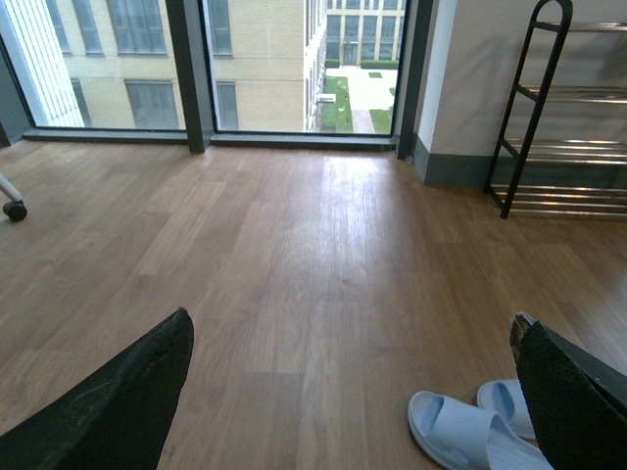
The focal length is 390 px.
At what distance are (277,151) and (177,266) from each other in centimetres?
82.4

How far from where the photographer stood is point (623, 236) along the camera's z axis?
1059 mm

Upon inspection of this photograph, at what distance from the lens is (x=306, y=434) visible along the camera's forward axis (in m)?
0.591

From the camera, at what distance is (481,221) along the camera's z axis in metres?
1.124

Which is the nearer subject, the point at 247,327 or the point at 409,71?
the point at 247,327

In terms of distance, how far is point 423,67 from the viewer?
4.567ft

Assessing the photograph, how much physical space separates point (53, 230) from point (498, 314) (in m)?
1.157

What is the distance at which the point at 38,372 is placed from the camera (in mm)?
679

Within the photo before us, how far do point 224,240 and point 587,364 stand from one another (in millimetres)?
1003

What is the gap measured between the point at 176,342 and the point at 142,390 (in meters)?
0.015

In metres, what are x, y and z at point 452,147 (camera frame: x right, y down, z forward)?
(0.468, -0.312, 1.310)

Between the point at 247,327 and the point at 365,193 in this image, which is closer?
the point at 247,327

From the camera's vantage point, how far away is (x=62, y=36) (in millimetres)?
1669

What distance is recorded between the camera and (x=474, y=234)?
3.478ft

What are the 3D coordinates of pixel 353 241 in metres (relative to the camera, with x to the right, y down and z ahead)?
(0.106, 0.004, 1.032)

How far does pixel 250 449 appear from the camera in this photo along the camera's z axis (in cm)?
56.8

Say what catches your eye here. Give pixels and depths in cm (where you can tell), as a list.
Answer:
- big window (265, 59)
- caster (15, 208): 112.2 cm
